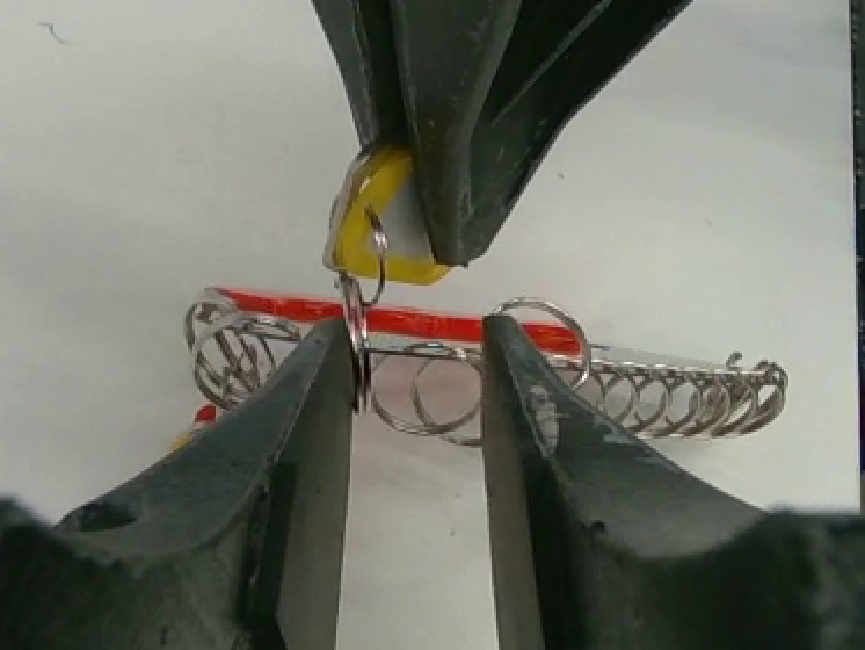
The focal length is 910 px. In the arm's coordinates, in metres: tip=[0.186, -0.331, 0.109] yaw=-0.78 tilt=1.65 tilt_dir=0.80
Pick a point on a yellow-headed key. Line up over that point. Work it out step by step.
Yellow-headed key: at (369, 242)
Spot straight below the gripper: (414, 333)
Gap right in the picture ≈ -0.008 m
Gap up in the picture ≈ 0.001 m
Picture right, in the arm's axes = (cos(yaw), sin(yaw)) = (cos(-0.78), sin(-0.78)) = (0.711, -0.703)
Picture up, in the arm's axes = (-sin(yaw), cos(yaw)) = (0.703, 0.711)
Move = gap right · picture right + gap up · picture up = -0.008 · (0.711, -0.703) + 0.001 · (0.703, 0.711) = (-0.005, 0.006) m
Goal = tip + move = (0.186, -0.331) + (-0.005, 0.006) = (0.181, -0.325) m
Distance to move = √((-0.005)² + 0.006²) = 0.008 m
Lined up to begin with (within 0.02 m)? 0.008 < 0.02, so yes
